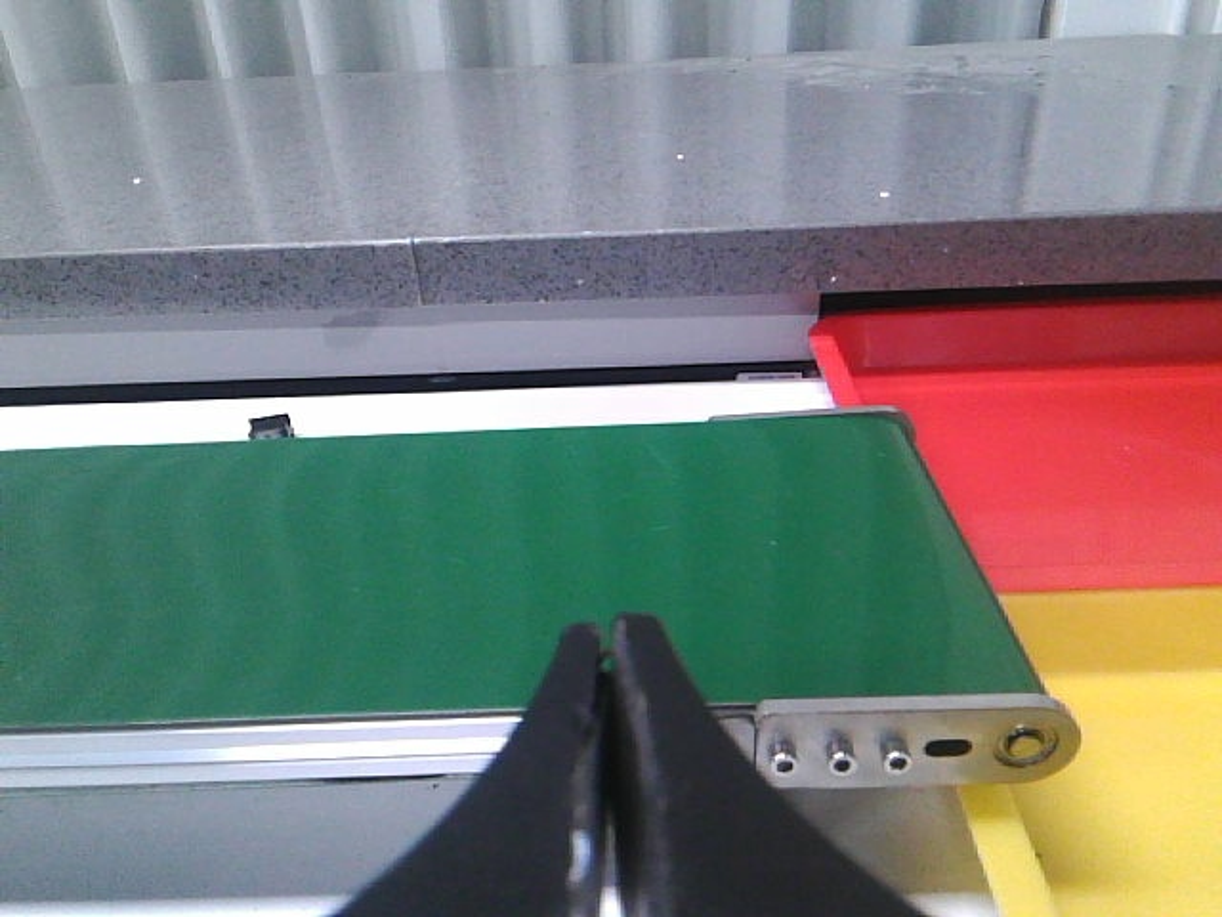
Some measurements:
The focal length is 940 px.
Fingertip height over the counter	109 millimeters
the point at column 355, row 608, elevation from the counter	0 millimeters
